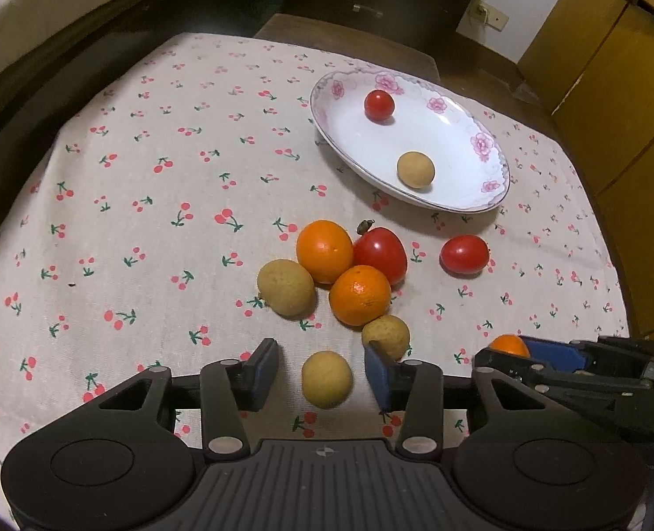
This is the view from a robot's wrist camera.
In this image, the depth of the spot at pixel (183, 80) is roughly 26.6 cm.
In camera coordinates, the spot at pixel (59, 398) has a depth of 12.1 cm.
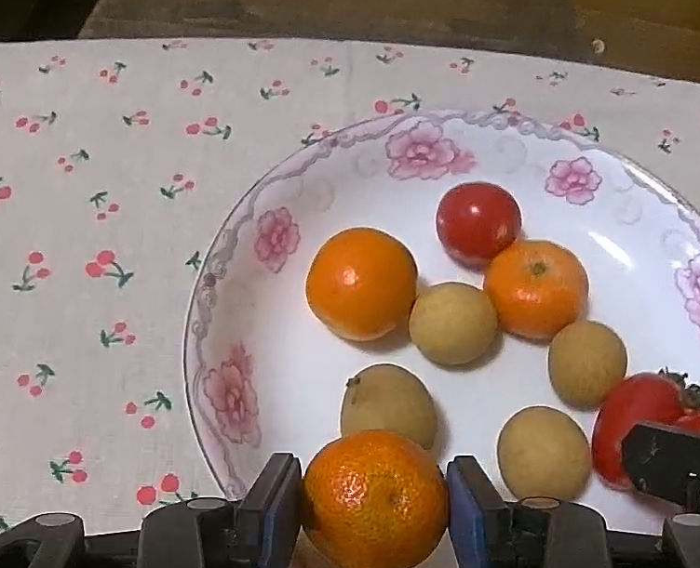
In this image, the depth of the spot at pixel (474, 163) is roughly 25.5 cm.
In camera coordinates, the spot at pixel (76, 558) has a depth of 8.9 cm.
